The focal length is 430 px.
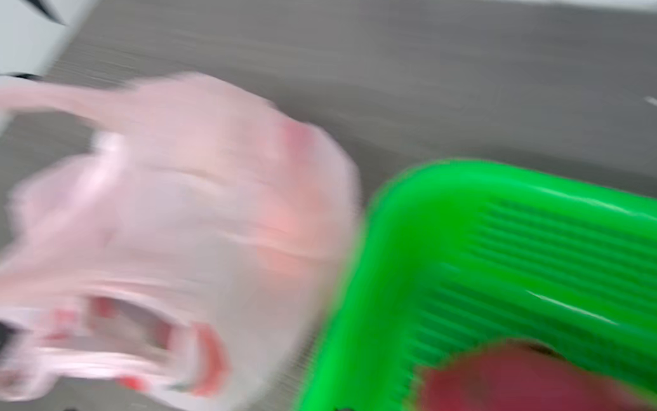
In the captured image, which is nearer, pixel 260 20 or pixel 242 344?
pixel 242 344

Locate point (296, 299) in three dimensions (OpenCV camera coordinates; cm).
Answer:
(-2.3, 5.6, 28.2)

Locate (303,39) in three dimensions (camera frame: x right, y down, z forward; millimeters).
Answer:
(-35, -194, 538)

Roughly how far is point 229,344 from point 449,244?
0.664 ft

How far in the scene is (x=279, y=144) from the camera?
0.30 metres

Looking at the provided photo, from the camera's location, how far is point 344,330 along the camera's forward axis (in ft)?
0.93

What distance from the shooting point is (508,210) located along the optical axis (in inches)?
13.25

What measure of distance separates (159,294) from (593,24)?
500 mm

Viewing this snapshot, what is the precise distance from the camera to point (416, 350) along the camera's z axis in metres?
0.37

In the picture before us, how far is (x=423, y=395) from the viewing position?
0.29 metres

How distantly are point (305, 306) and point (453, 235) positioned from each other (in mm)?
138

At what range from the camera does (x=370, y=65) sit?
1.670 feet

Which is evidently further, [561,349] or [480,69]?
[480,69]

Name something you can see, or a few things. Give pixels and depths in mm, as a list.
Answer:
- green basket (353, 295): 295 mm

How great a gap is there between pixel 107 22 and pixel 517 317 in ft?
2.10

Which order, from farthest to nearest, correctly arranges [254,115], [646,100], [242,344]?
[646,100]
[254,115]
[242,344]

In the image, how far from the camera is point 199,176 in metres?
0.25

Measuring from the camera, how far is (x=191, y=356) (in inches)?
8.78
